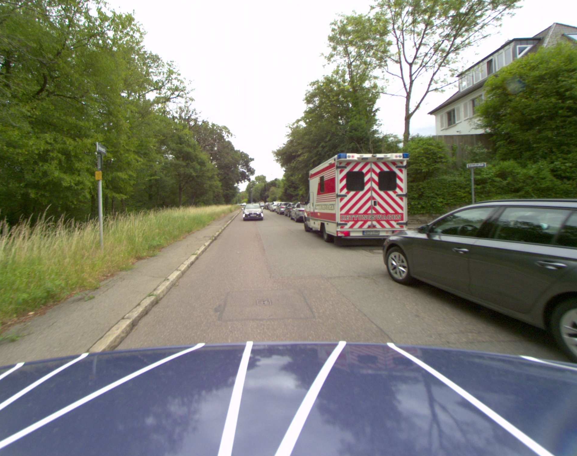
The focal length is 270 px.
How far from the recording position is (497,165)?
47.7ft

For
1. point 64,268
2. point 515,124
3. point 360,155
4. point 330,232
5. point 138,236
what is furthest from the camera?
point 360,155

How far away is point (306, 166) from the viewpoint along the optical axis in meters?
24.3

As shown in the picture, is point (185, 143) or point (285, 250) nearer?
point (285, 250)

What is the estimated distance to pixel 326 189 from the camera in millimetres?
9268

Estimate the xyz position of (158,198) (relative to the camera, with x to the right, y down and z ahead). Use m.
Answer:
(-13.76, -3.00, 27.07)

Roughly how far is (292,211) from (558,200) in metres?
14.3

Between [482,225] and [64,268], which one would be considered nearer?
[482,225]

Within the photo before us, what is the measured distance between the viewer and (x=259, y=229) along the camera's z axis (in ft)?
54.8

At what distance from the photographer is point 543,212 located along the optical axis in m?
13.9

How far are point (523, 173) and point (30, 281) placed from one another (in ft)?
58.5

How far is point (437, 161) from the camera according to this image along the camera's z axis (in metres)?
14.6

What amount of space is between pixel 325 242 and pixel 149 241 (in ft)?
19.8

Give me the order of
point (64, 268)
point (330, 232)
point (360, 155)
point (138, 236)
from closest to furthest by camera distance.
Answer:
1. point (64, 268)
2. point (138, 236)
3. point (330, 232)
4. point (360, 155)

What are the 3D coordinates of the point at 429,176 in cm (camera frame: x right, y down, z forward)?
(790, -298, 1679)

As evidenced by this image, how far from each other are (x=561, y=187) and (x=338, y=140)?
1237cm

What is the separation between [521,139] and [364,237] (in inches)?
506

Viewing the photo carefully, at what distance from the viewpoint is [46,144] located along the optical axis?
7354 millimetres

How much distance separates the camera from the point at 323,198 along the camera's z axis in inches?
385

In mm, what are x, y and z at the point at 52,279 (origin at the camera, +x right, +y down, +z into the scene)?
(-3685, 819, 3881)

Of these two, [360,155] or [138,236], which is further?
[360,155]

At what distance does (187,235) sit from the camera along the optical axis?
1235cm

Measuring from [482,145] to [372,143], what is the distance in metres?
5.76
